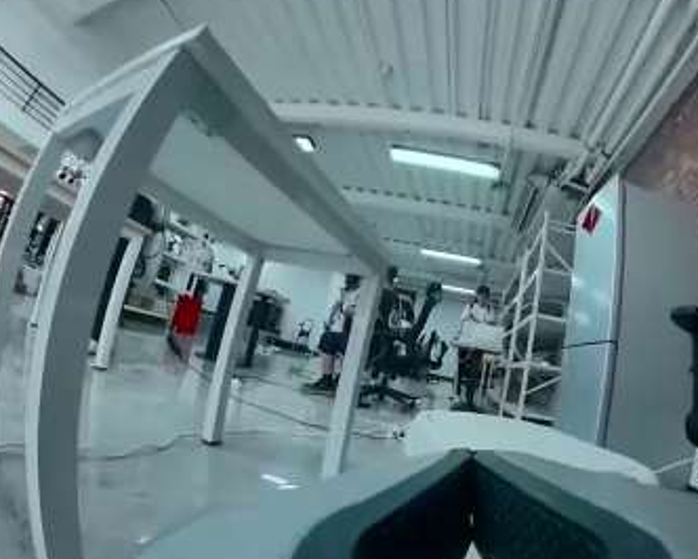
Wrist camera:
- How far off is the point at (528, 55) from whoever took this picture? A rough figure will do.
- Around 70 in
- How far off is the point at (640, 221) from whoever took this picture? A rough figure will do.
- Around 40 in
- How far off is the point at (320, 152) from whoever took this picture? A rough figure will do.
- Around 173 in
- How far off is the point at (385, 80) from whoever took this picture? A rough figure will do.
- Around 110 in
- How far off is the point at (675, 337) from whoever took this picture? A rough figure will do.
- Around 33 in
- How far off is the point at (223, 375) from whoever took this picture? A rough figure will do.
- Around 44 in
